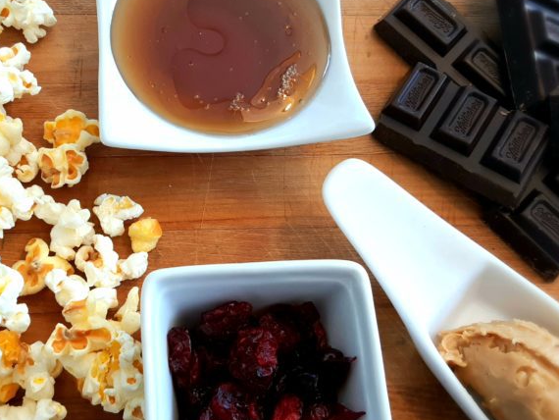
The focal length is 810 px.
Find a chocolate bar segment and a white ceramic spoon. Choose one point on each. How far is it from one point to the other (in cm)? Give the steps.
Chocolate bar segment: pixel (464, 134), depth ≈ 25.5 cm
White ceramic spoon: pixel (455, 300), depth ≈ 24.7 cm
Difference in the image plane ≈ 5.2 cm
Depth difference = 25.5 - 24.7 = 0.8 cm
Distance = √(difference in the image plane² + depth difference²) = √(5.2² + 0.8²) = 5.3 cm
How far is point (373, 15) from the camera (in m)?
0.280
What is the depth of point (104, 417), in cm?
24.0
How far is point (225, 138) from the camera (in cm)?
25.1
